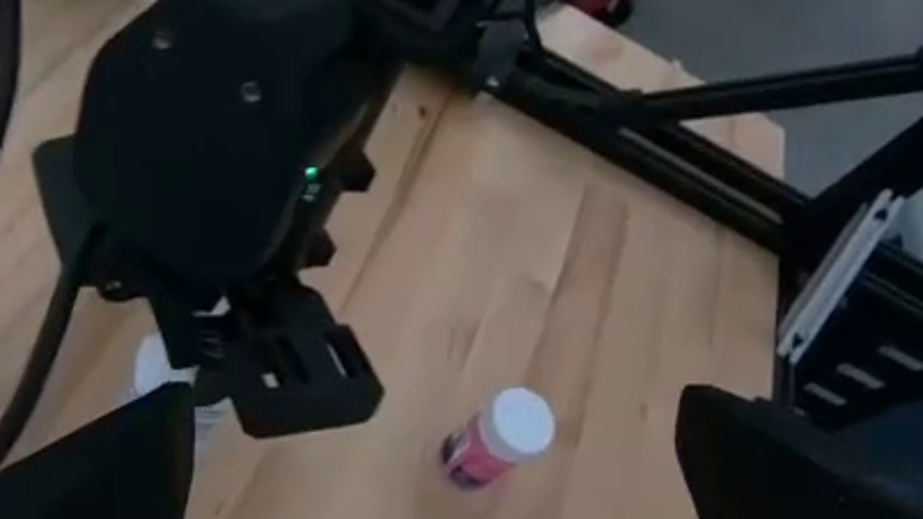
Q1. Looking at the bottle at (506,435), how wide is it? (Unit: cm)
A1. about 3.4 centimetres

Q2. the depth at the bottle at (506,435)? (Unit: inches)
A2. about 15.8 inches

